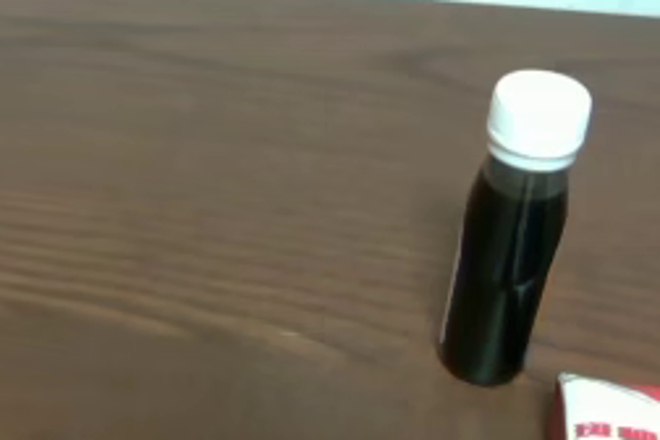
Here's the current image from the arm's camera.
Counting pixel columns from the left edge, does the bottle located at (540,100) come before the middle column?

no

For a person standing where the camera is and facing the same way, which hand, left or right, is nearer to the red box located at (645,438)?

right

